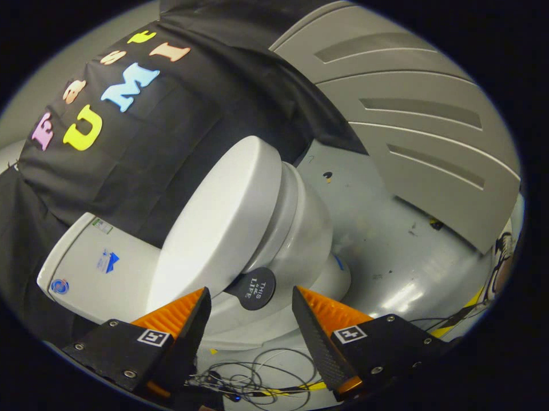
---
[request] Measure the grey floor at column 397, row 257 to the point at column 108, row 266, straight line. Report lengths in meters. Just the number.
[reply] 0.681
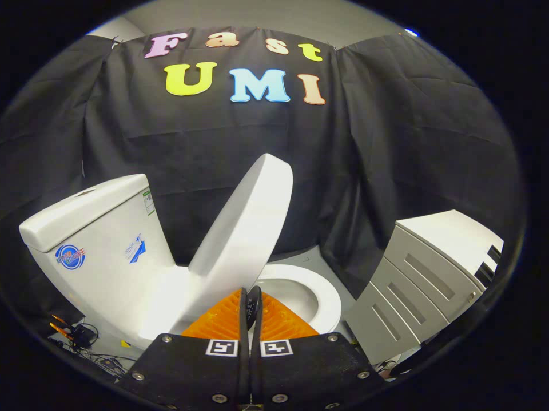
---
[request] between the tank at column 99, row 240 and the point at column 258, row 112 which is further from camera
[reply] point at column 258, row 112
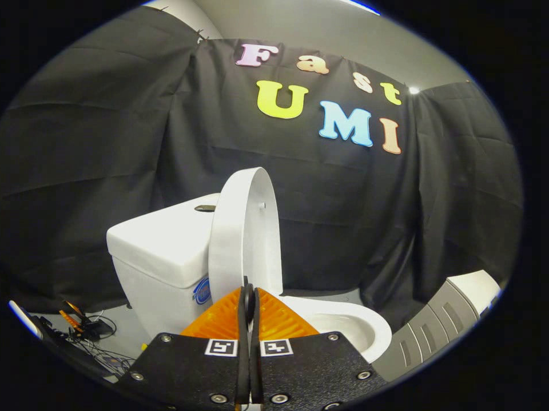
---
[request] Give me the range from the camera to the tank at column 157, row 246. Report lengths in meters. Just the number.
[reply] 0.139
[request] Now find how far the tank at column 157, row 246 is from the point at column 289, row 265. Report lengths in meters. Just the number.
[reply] 1.018
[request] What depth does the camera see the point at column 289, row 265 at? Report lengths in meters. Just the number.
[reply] 1.067
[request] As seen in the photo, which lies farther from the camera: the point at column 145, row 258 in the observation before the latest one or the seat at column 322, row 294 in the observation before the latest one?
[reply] seat at column 322, row 294 in the observation before the latest one
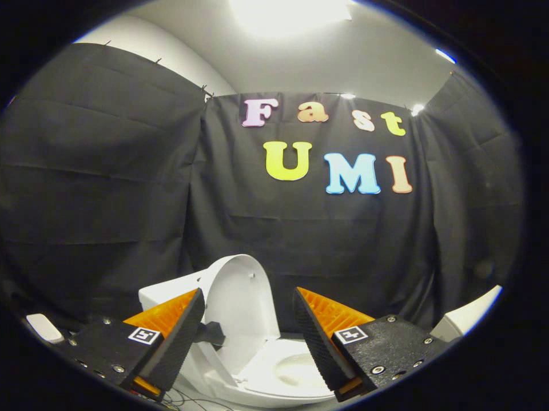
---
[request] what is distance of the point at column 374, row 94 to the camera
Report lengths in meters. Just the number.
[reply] 2.180
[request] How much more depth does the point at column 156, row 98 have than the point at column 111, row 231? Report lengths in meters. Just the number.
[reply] 0.248
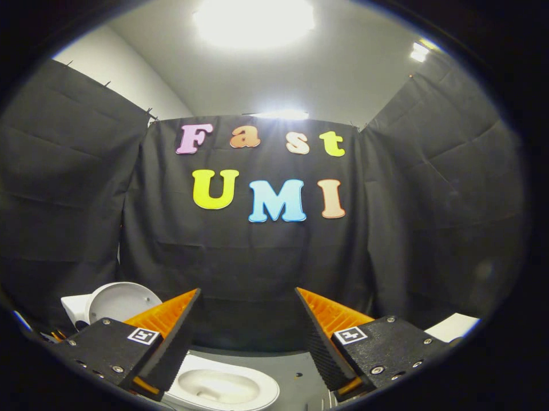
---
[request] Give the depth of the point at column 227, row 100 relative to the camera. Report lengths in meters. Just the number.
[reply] 2.512
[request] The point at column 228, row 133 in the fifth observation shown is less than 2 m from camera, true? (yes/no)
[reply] yes
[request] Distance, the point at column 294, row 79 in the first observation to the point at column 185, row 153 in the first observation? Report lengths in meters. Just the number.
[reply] 0.723
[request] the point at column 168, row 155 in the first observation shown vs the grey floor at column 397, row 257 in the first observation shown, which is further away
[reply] point at column 168, row 155 in the first observation shown
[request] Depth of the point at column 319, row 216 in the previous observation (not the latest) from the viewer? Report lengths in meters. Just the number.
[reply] 1.049
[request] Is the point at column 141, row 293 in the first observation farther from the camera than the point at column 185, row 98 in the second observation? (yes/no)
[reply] no
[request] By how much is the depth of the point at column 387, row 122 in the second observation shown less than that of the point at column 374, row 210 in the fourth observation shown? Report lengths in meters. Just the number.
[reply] 0.204
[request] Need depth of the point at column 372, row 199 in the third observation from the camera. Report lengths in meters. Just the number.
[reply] 1.028
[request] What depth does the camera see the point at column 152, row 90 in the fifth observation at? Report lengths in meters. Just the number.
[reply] 1.606
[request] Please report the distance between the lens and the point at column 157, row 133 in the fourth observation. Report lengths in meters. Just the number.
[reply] 0.937
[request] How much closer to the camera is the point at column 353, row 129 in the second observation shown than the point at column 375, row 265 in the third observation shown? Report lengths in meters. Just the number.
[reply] 0.161
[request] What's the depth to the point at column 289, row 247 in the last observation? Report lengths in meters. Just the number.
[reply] 1.019
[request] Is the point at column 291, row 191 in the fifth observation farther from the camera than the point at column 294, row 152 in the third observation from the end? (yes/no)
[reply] yes
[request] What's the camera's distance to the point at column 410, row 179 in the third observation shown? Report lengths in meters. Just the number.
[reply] 0.975
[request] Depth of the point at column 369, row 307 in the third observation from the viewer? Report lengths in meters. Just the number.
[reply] 0.989
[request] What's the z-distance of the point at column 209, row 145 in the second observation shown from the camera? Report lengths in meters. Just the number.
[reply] 0.885
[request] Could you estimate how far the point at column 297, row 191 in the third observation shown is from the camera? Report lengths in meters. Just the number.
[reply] 0.998
